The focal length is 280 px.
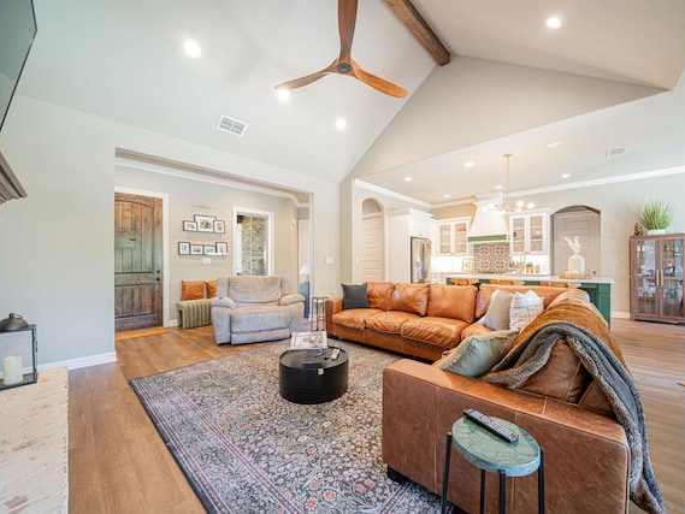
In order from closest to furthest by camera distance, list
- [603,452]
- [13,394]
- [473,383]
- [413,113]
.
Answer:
[603,452] < [473,383] < [13,394] < [413,113]

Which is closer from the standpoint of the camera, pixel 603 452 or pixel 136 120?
pixel 603 452

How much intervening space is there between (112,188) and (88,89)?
3.33 ft

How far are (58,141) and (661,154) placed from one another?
812cm

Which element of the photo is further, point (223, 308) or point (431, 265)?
point (431, 265)

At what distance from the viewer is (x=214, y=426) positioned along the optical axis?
1998 mm

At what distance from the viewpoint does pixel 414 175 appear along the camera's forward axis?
5328 millimetres

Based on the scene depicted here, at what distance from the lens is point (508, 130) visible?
349 cm

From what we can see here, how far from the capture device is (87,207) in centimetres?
326

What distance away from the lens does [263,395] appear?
7.92 ft

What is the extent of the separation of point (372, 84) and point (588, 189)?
18.0 ft

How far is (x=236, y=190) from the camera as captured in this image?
19.9ft

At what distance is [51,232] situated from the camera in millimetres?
3089

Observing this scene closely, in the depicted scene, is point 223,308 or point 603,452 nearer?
point 603,452

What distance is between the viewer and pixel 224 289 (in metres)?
4.46

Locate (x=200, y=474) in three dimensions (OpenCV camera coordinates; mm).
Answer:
(-766, 1186, 1563)

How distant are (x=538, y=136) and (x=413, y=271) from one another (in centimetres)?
345

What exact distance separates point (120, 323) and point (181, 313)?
2.96 feet

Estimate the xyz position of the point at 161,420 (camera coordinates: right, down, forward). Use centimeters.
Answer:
(-129, 118, 209)

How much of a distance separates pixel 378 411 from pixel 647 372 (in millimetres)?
2925

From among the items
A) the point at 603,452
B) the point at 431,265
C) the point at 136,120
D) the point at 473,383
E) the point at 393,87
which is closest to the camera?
the point at 603,452

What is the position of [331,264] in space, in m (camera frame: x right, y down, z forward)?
(-0.20, 0.15, 5.78)

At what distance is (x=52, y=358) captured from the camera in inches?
121
